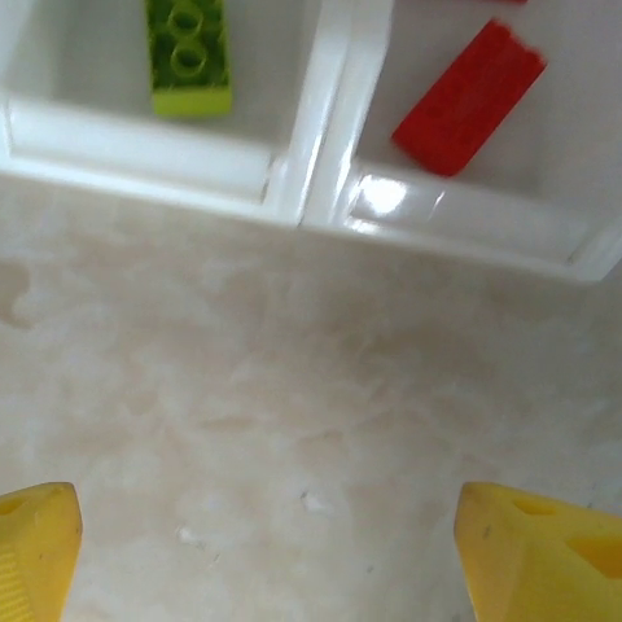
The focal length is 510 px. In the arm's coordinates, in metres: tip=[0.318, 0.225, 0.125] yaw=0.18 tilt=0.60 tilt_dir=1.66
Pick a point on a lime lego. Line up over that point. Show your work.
Lime lego: at (188, 52)
Spot straight below the gripper: (249, 445)
Offset right in the image ~ -0.025 m
Offset up in the image ~ 0.154 m
Image right, in the arm's axes = (cos(yaw), sin(yaw)) = (cos(0.18), sin(0.18)) = (0.984, 0.179)
Image up, in the arm's axes = (-sin(yaw), cos(yaw)) = (-0.179, 0.984)
Move = offset right * image right + offset up * image up = -0.025 * (0.984, 0.179) + 0.154 * (-0.179, 0.984) = (-0.052, 0.147) m
Goal = tip + move = (0.318, 0.225) + (-0.052, 0.147) = (0.266, 0.372) m
Distance to move = sqrt((-0.052)**2 + 0.147**2) = 0.156 m
Already lined up (within 0.02 m)? 0.156 >= 0.02, so no
